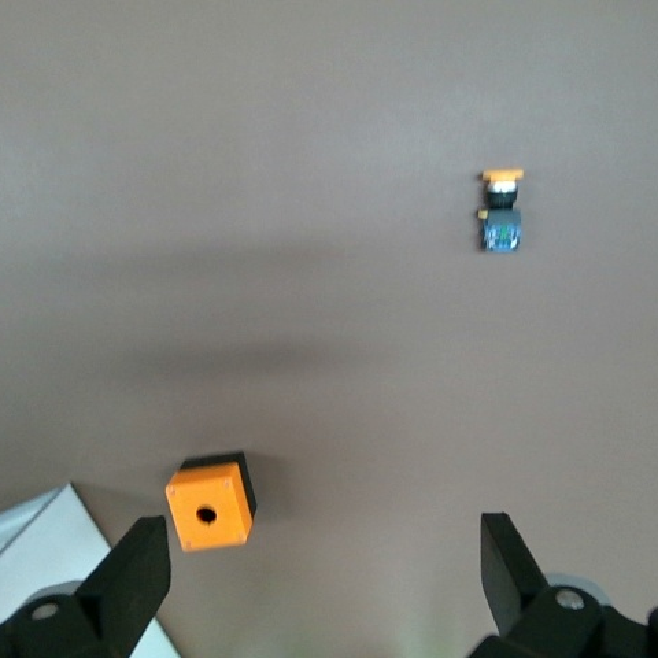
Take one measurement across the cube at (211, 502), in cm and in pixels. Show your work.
Physical span ≈ 8.4 cm
Edges: (169, 508), (250, 498)
Span in pixels = √((250 − 169)² + (508 − 498)²) = 82 px
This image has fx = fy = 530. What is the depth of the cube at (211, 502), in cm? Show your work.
Distance from the camera = focal length × physical span ÷ span in pixels = 530 × 8.4 ÷ 82 = 54.3 cm
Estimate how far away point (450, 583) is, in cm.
65.5
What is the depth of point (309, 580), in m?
0.656
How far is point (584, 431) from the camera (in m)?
0.599
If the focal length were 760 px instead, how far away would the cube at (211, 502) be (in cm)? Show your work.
Distance from the camera = focal length × physical span ÷ span in pixels = 760 × 8.4 ÷ 82 = 77.9 cm
